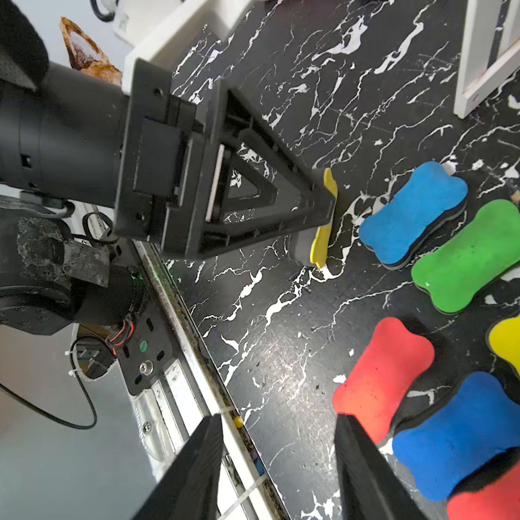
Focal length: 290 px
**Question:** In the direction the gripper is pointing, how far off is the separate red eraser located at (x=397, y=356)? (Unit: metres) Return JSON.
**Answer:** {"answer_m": 0.079}

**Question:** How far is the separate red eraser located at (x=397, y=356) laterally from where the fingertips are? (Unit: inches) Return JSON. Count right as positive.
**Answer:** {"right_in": 2.9}

